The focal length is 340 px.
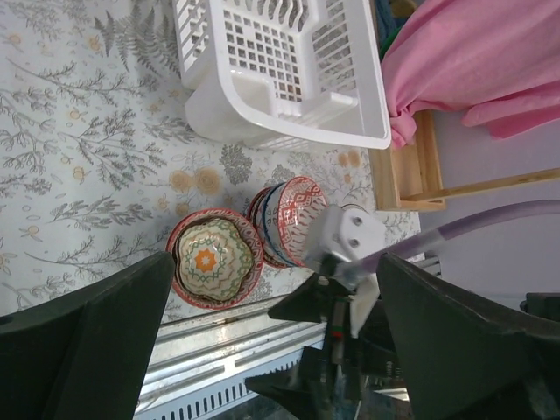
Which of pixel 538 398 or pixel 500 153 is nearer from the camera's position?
pixel 538 398

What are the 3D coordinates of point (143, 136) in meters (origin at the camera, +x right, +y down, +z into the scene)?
(-0.176, -0.100, 0.431)

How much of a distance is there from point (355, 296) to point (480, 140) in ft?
2.570

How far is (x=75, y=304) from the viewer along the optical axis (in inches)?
3.41

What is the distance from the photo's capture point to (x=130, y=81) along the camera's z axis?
1.408ft

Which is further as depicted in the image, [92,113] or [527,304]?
[92,113]

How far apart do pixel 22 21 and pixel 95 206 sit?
0.209 metres

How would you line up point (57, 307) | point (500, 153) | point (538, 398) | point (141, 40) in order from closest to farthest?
point (538, 398) < point (57, 307) < point (141, 40) < point (500, 153)

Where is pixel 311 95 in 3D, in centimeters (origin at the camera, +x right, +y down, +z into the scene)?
(5.5, -22.0, 62.8)

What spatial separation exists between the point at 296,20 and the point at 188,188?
0.378 m

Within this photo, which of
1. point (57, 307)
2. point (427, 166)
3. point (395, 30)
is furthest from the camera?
point (427, 166)

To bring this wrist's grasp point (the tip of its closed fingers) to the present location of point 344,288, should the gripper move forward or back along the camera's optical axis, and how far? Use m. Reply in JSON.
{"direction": "forward", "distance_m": 0.067}

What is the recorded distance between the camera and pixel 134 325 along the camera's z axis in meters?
0.110

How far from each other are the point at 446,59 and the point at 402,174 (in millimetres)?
270

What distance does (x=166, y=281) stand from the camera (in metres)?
0.143

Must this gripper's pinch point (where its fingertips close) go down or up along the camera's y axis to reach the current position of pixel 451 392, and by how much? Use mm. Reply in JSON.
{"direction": "down", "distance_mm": 27}

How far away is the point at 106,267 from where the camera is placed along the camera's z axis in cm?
38.2

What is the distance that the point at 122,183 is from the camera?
1.330 feet

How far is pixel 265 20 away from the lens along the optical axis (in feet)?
1.905

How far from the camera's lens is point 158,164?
0.439 m

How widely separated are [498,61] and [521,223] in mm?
361

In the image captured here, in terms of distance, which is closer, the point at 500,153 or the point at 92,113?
the point at 92,113

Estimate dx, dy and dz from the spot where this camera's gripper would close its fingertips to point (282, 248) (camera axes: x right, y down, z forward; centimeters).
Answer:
(0.4, 2.2, 26.4)

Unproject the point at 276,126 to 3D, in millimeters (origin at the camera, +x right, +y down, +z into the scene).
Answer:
(-6, -99, 382)

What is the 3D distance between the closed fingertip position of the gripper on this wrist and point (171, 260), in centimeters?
4.6

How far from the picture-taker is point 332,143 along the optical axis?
44.3 cm

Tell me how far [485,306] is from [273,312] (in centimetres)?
28.0
